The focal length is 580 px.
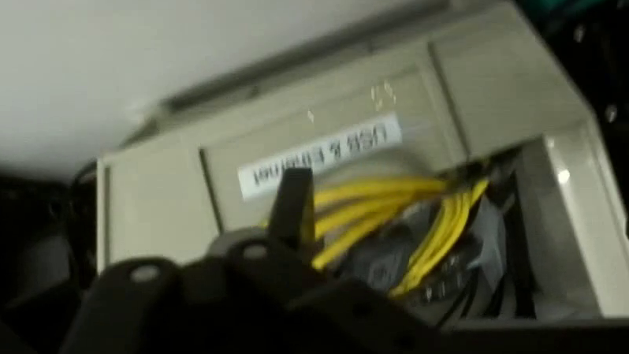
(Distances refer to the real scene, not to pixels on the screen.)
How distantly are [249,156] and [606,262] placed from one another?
141 millimetres

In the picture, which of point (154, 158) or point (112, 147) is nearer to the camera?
point (154, 158)

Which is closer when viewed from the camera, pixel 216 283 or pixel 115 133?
pixel 216 283

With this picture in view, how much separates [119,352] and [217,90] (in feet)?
0.69

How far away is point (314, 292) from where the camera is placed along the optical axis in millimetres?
95

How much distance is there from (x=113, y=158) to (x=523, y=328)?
200mm

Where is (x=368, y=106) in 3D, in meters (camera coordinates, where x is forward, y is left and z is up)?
(0.227, -0.022, 0.028)

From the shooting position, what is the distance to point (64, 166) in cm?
33.2

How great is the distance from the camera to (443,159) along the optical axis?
0.22 metres

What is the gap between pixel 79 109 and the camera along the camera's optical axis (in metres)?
0.27

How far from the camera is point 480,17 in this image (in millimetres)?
224

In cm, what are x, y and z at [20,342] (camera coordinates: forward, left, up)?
(32.7, 15.3, -8.7)

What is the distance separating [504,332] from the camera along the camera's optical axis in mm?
88

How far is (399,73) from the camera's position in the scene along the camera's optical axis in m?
0.23

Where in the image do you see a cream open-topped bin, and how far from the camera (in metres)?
[519, 85], 0.212 metres

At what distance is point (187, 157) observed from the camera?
0.24 m

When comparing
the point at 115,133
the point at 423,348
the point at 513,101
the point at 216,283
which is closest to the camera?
the point at 423,348

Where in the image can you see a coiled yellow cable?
(362,203)
